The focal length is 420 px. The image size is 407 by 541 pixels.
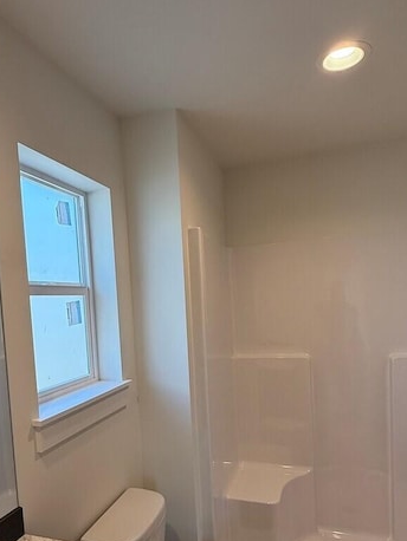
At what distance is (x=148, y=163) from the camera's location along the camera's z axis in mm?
1881

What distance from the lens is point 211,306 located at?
2148 millimetres

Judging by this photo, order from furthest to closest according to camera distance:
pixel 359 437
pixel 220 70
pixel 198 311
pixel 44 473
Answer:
pixel 359 437
pixel 198 311
pixel 220 70
pixel 44 473

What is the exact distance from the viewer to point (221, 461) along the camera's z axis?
2117 mm

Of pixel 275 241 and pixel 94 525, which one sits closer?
pixel 94 525

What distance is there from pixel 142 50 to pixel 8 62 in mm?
418

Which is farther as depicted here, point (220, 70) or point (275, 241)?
point (275, 241)

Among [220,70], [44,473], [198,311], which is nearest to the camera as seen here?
[44,473]

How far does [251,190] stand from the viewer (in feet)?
8.71

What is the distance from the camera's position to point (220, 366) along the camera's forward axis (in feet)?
7.40

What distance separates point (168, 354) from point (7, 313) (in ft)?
2.63

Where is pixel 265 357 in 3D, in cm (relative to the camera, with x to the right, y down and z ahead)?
(37, 55, 254)

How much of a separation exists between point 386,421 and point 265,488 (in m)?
0.79

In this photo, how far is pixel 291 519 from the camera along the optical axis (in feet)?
7.33

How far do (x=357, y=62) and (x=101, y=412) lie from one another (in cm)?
158

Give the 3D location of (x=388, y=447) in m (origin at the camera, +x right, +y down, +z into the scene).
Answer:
(1.05, 1.02, 2.33)

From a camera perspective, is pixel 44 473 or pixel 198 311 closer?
pixel 44 473

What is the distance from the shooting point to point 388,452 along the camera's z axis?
233cm

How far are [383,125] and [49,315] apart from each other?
1853 mm

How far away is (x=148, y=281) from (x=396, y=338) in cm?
147

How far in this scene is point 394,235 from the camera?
244cm

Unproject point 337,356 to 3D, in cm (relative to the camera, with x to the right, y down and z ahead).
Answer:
(78, 52, 246)

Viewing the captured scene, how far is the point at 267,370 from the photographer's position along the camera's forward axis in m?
2.52
